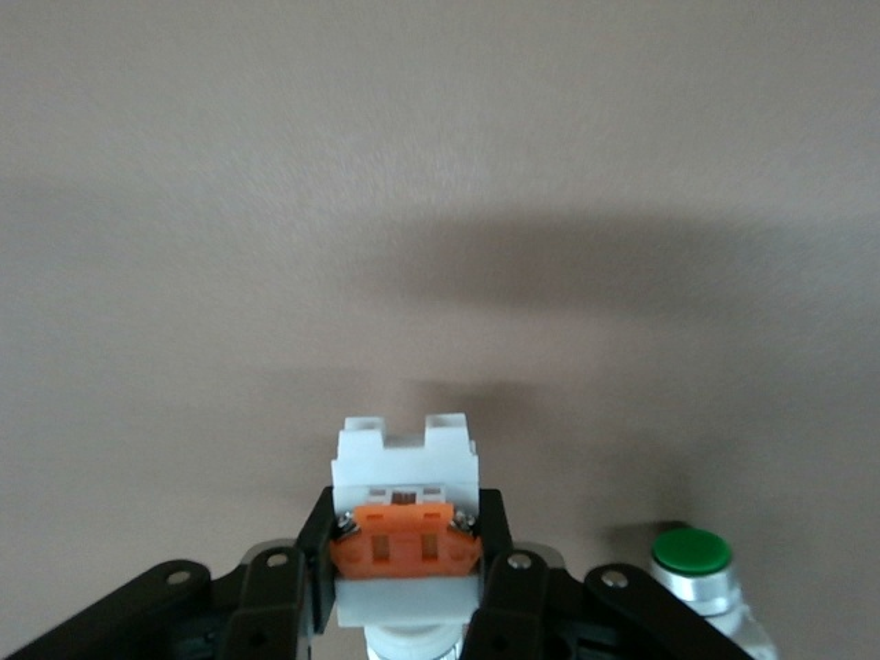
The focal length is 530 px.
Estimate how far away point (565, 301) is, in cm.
18.4
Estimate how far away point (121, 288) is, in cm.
19.9
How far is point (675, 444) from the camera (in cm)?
19.0
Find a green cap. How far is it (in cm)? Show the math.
Pixel: (685, 550)
Opposite edges: (653, 552), (730, 552)
Apparent size = 730 - 653 = 77 px
Actual size ≈ 2.5 cm
Distance from the camera = focal length × actual size / apparent size = 530 × 2.5 / 77 = 17.2 cm
